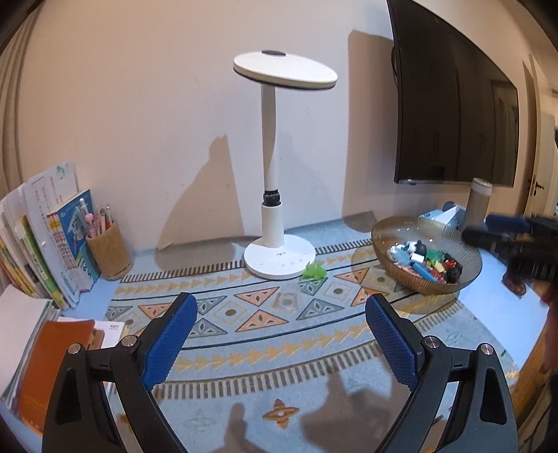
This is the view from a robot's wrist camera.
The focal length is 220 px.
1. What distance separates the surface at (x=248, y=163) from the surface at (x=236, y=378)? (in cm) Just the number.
42.5
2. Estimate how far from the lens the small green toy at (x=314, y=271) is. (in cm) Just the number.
42.4
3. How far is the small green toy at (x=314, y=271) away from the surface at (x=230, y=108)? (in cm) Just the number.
38.5
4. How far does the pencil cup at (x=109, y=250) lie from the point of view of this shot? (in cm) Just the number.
39.5
